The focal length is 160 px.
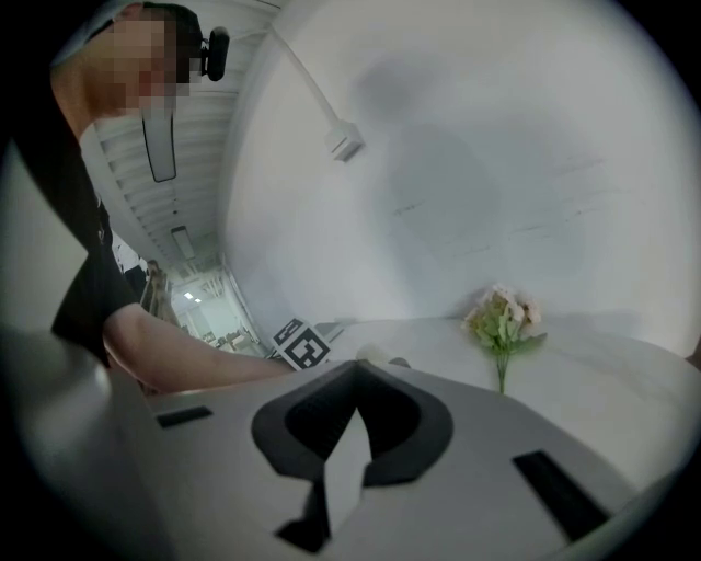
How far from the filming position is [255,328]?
324.0 cm

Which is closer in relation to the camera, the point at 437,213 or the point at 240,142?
the point at 437,213

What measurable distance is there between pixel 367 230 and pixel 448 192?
0.256 m

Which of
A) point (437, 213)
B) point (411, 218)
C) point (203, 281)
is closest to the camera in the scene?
point (437, 213)

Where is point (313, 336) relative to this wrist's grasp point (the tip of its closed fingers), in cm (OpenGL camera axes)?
(-5.7, -3.9, -13.2)

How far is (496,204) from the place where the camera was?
259 mm

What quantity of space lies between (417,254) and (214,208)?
308.9 centimetres

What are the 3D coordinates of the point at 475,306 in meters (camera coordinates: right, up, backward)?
(0.305, -0.074, -0.359)

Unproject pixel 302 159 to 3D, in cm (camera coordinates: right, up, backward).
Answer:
(-20.9, 46.8, -55.5)

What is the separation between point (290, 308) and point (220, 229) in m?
2.304

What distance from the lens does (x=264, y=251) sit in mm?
1149

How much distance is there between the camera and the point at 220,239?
8.403ft

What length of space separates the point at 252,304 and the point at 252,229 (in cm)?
162.8

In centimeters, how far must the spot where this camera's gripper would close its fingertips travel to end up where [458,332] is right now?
35.9

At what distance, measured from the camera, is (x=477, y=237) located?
0.311 m

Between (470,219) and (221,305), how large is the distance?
564.8 centimetres

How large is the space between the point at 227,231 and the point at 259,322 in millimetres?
1606

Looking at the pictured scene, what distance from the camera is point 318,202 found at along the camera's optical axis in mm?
590

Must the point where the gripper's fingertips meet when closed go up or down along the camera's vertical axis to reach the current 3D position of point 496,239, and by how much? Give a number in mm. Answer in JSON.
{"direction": "up", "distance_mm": 133}

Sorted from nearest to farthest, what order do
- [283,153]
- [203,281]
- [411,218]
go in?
[411,218]
[283,153]
[203,281]

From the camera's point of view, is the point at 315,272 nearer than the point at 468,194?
No

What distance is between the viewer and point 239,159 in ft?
3.135

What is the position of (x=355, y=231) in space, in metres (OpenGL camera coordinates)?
(0.000, 0.150, -0.531)

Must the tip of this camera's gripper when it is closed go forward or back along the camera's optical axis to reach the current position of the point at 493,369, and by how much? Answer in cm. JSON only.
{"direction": "forward", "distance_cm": 10.1}

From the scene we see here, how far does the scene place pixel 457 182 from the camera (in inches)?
11.59

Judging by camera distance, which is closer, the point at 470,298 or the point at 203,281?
the point at 470,298

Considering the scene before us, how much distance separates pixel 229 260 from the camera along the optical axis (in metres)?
2.474
